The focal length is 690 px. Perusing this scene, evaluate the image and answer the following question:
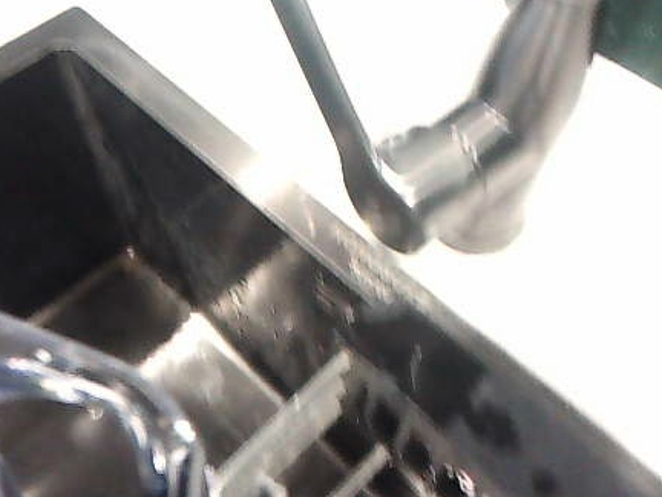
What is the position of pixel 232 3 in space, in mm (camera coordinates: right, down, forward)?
(-61, -152, 426)

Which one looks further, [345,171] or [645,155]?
[645,155]

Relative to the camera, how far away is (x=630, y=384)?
0.304m

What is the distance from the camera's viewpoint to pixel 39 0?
420 millimetres

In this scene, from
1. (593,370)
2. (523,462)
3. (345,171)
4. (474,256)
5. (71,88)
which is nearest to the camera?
(345,171)

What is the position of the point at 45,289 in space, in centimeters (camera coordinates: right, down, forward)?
(-21.3, 3.0, 51.2)

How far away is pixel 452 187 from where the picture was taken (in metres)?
0.248

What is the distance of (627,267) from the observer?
33.5 centimetres

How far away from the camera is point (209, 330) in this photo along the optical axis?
20.61 inches

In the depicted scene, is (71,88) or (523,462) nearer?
(523,462)

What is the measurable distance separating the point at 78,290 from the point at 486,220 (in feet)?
1.147

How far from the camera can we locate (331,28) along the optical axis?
41.9cm

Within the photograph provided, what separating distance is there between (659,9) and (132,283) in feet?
1.326

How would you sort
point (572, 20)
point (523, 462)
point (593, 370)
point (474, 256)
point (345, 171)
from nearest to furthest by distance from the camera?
point (572, 20), point (345, 171), point (523, 462), point (593, 370), point (474, 256)

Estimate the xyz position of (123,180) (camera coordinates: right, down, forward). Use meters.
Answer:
(-0.142, -0.047, 0.469)

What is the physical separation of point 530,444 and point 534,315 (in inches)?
2.44

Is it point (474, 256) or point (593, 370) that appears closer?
point (593, 370)

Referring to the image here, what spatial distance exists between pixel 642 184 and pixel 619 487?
5.61 inches

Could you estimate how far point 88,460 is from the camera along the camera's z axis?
1.527 feet

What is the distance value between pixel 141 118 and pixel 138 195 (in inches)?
3.80

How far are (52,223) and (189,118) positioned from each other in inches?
6.56

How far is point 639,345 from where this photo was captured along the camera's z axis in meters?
0.314

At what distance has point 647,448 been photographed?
0.950ft
